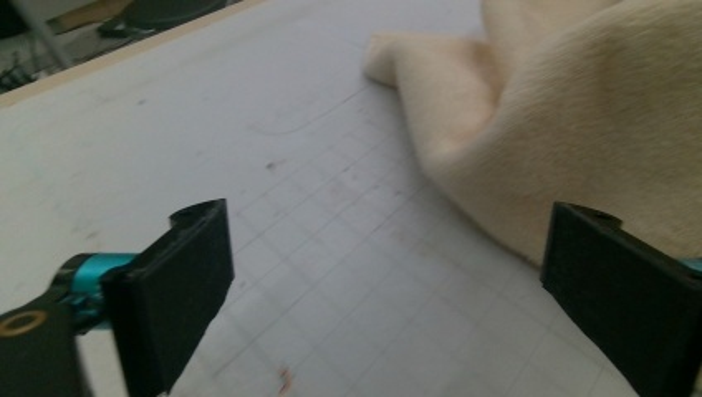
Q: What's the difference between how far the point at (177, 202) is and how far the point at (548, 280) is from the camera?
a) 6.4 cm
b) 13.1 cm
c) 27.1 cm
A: b) 13.1 cm
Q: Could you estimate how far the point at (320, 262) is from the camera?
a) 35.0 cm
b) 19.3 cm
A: b) 19.3 cm
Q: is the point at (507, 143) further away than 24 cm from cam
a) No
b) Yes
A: a) No
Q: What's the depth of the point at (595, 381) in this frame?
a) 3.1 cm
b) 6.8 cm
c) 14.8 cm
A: c) 14.8 cm
